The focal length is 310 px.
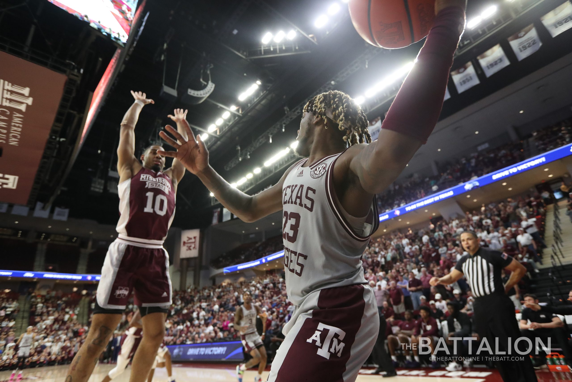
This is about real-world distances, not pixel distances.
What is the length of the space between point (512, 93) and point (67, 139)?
16520 mm

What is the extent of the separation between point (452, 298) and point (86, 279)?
2266 cm

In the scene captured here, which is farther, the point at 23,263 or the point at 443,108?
the point at 23,263

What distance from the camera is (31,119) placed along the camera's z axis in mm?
6445

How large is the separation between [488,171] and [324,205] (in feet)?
50.8

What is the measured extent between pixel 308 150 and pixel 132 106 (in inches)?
83.0

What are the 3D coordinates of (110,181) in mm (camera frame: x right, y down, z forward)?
(-8972, -492, 15984)

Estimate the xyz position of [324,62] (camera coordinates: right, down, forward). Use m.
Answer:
(1.18, -3.96, 9.62)

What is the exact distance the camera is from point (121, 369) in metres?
4.61

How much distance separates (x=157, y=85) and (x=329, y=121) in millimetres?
11985

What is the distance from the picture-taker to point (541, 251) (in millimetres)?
8898

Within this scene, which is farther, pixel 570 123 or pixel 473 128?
pixel 473 128

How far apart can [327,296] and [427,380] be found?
4.32 metres

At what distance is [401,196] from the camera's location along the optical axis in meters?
17.9

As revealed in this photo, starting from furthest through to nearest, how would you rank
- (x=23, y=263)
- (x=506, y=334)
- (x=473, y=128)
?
1. (x=23, y=263)
2. (x=473, y=128)
3. (x=506, y=334)

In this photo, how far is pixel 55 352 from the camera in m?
13.6

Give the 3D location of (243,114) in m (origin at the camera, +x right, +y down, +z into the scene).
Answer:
(-1.67, -2.96, 12.14)

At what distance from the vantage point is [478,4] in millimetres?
8086

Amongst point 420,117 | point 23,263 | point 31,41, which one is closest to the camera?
point 420,117

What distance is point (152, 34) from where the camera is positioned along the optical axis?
9656mm

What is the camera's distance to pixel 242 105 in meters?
12.2

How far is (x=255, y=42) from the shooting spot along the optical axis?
969cm

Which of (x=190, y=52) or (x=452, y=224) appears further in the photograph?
(x=452, y=224)
